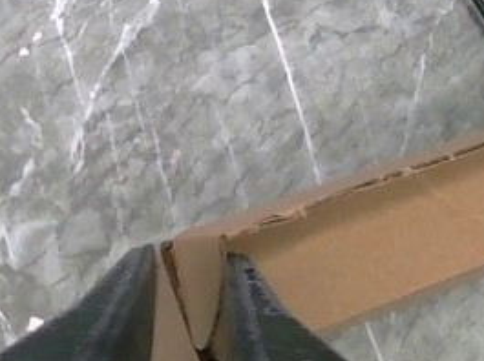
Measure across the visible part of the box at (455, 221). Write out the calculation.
Actual size: about 3.5 cm
Endpoints: (428, 152), (476, 272)
Apparent size = sqrt((476 - 428)^2 + (272 - 152)^2) = 129 px
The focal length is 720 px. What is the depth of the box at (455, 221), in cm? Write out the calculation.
Depth = focal length * actual size / apparent size = 720 * 3.5 / 129 = 19.5 cm
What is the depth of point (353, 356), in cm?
30.8
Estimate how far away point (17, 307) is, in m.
0.275
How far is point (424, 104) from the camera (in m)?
0.373
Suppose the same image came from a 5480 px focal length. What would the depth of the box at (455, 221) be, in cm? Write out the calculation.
Depth = focal length * actual size / apparent size = 5480 * 3.5 / 129 = 148.7 cm
